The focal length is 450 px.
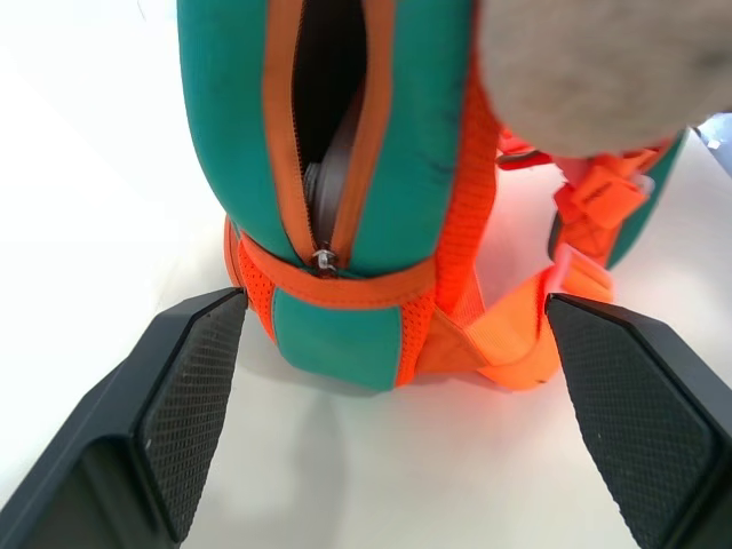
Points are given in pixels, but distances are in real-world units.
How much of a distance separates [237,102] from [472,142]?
0.050 meters

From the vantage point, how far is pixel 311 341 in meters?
0.143

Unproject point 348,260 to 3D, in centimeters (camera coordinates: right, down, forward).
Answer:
(-0.5, -0.4, 11.5)

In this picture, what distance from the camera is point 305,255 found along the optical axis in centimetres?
11.5

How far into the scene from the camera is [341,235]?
0.110 meters

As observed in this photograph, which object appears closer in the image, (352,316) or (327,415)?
(352,316)

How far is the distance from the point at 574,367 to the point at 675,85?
0.055m

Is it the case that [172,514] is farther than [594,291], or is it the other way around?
[594,291]

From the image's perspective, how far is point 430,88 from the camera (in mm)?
85

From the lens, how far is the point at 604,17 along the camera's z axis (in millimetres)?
69

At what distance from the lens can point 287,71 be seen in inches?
3.64

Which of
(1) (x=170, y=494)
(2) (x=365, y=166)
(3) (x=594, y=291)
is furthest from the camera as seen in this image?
(3) (x=594, y=291)

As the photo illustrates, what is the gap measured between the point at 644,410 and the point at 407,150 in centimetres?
6.3

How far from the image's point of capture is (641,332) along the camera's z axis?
2.93 inches

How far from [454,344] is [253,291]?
0.069 meters

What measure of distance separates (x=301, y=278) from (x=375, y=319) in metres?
0.025

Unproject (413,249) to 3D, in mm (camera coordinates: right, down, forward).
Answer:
(12, -7, 112)

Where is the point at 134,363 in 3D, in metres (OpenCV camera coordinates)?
(-0.034, 0.013, 0.065)

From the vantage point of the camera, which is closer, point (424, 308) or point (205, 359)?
point (205, 359)

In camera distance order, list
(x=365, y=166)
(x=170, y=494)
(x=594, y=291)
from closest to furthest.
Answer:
1. (x=170, y=494)
2. (x=365, y=166)
3. (x=594, y=291)

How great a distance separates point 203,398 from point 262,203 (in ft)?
0.155

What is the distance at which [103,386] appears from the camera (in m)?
0.062

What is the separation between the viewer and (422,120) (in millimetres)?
89
